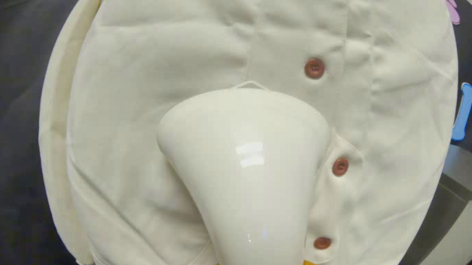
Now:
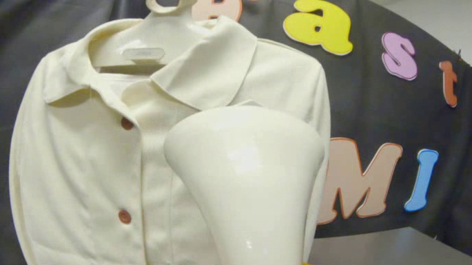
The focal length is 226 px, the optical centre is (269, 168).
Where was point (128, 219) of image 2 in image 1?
out of view
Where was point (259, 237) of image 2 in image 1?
moved
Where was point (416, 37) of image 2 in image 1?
out of view
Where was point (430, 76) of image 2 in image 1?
[468, 28]
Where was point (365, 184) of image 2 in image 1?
hidden
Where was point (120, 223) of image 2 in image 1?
out of view
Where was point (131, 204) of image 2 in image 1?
out of view
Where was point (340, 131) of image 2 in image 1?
hidden
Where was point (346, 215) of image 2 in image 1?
hidden
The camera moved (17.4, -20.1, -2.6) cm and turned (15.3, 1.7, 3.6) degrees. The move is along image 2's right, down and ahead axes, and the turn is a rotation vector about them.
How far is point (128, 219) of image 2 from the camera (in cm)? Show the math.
Same point in image 1: out of view, so can't triangulate
Estimated depth ≈ 18.4 cm
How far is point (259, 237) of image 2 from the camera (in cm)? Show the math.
Same point in image 1: it moved, so can't triangulate
Estimated depth ≈ 10.1 cm
